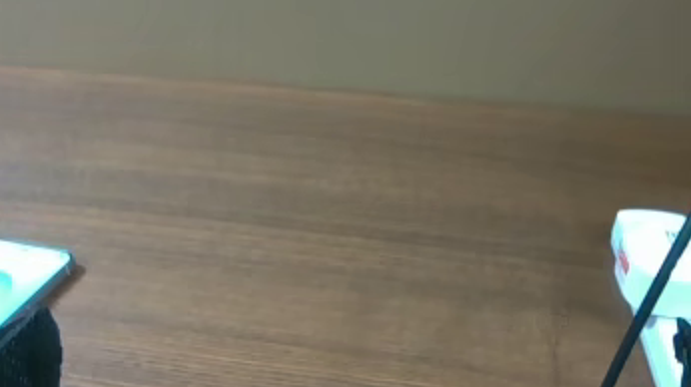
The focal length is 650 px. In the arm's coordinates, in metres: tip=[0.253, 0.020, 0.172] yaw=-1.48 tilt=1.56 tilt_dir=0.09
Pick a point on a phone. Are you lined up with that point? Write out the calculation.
Phone: pixel (4, 274)
Where the gripper would land, going straight down: below the image
Offset right in the image ≈ -0.206 m
Offset up in the image ≈ 0.222 m
Image right, in the arm's axes = (cos(yaw), sin(yaw)) = (cos(-1.48), sin(-1.48)) = (0.091, -0.996)
Image up, in the arm's axes = (-sin(yaw), cos(yaw)) = (0.996, 0.091)
Move = offset right × image right + offset up × image up = -0.206 × (0.091, -0.996) + 0.222 × (0.996, 0.091) = (0.202, 0.225) m
Target = tip + move = (0.253, 0.020) + (0.202, 0.225) = (0.455, 0.245) m
Length of the move = √(0.202² + 0.225²) = 0.302 m
Lined up (within 0.02 m)? 0.302 ≥ 0.02, so no
